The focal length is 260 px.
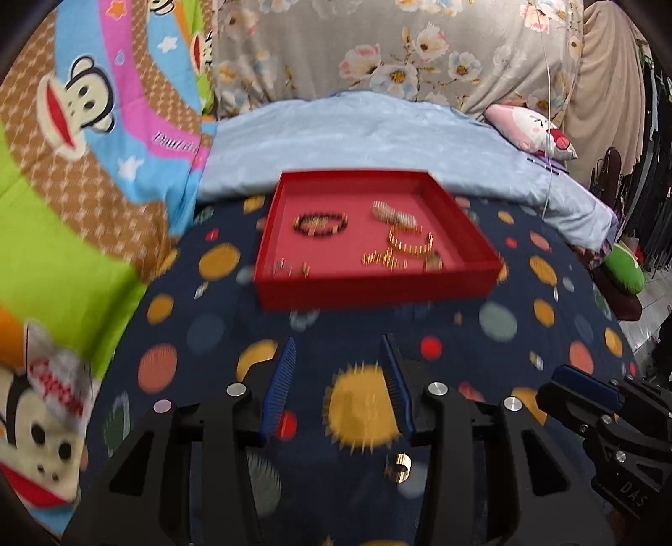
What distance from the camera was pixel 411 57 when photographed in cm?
78.5

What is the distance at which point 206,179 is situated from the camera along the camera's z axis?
1.315ft

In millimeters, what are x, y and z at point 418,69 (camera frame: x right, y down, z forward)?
(362, -895, 829)

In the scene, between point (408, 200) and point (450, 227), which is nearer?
point (450, 227)

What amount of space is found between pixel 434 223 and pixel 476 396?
0.257 m

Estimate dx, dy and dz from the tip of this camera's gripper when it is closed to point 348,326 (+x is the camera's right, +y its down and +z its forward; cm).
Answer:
(1.2, 1.4, 10.3)

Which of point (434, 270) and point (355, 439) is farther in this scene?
point (434, 270)

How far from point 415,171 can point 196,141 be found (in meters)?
0.465

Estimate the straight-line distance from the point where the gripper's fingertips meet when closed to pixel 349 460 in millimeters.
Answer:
99

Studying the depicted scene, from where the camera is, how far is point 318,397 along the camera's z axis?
0.603ft

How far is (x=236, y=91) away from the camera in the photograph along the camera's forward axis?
87.5 cm

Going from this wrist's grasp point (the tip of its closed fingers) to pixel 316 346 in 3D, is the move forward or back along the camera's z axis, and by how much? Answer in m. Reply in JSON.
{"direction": "forward", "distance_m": 0.088}

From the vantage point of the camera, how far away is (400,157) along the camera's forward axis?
1.568 feet

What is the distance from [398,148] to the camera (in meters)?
0.528

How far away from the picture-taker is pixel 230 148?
0.514 m

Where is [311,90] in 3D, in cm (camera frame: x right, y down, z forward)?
(-10.9, -80.2, 92.4)

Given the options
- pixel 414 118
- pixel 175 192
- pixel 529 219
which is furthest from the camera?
pixel 414 118

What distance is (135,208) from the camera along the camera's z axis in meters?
0.310

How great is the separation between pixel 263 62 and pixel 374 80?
0.489 m

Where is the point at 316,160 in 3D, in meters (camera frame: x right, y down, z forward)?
(-0.037, -0.213, 0.454)

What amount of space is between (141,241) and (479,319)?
423mm

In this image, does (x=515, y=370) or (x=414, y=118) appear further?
(x=414, y=118)

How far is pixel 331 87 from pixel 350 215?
3.011ft

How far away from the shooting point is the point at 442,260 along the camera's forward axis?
0.948ft

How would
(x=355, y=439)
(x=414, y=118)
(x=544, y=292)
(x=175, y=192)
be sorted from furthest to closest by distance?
(x=414, y=118) > (x=175, y=192) > (x=544, y=292) > (x=355, y=439)

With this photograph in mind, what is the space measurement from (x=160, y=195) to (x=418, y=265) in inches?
15.08

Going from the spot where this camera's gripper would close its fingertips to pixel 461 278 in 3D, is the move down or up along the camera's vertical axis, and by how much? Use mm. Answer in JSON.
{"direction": "up", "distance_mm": 30}
